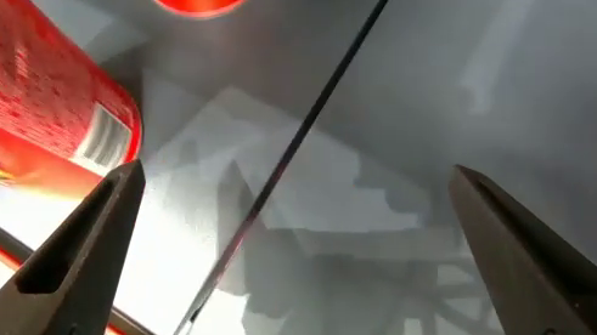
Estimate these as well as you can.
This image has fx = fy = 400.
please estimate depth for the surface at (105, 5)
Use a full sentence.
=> The distance between the lens and the surface at (105, 5) is 23.0cm.
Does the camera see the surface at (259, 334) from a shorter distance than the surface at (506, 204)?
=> no
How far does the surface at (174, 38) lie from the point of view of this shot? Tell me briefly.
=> The surface at (174, 38) is at a depth of 22.4cm.
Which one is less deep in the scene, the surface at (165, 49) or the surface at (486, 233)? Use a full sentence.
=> The nearer to the camera, of the surface at (165, 49) and the surface at (486, 233), is the surface at (486, 233).
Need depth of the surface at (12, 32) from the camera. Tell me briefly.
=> The depth of the surface at (12, 32) is 11.2cm.
